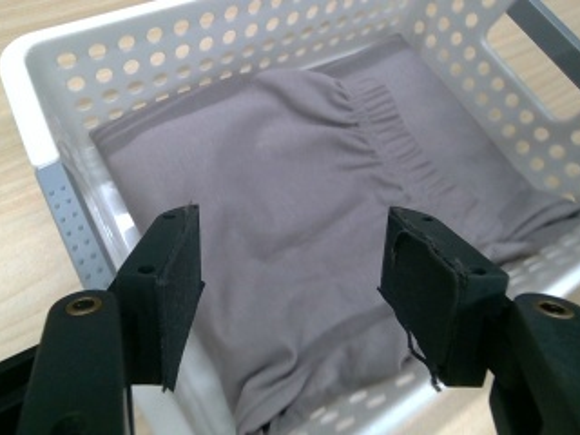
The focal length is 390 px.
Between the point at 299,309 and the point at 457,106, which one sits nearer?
the point at 299,309

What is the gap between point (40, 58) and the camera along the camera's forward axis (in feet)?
0.55

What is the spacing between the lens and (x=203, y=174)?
0.708 feet

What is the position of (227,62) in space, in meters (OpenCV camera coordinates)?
(-0.039, -0.097, 0.243)

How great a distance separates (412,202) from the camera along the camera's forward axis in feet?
0.80

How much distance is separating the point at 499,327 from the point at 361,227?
16.2cm

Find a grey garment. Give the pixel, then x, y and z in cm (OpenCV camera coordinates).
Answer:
(303, 236), at (0.7, 1.1, 22.3)

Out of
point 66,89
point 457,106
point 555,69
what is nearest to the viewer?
point 66,89

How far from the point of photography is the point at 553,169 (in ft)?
0.91

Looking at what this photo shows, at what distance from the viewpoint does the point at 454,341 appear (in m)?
0.08

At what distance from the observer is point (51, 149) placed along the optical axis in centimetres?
14.7

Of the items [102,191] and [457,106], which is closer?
[102,191]

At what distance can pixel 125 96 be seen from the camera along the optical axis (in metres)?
0.22

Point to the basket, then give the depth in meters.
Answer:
(48,82), 0.180 meters

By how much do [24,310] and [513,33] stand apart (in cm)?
44.0

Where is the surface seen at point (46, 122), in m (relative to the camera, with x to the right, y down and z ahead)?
(-0.099, -0.039, 0.152)

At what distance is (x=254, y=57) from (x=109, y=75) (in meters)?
0.09

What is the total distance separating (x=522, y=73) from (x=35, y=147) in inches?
14.77

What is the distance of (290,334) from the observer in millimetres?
194
